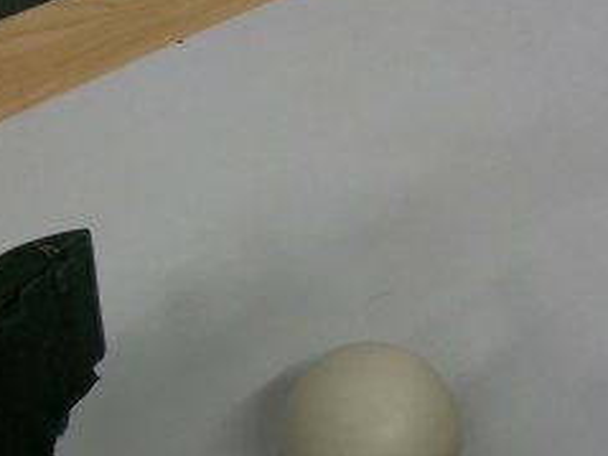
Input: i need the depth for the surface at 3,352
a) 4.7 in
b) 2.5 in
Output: b) 2.5 in
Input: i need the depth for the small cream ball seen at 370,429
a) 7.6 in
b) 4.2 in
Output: b) 4.2 in
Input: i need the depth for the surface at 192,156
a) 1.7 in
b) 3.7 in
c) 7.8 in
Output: c) 7.8 in
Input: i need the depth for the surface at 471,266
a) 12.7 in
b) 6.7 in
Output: b) 6.7 in
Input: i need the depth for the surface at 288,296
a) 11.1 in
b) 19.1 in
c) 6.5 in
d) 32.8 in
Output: c) 6.5 in
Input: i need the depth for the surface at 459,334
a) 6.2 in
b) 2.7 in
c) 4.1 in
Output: a) 6.2 in
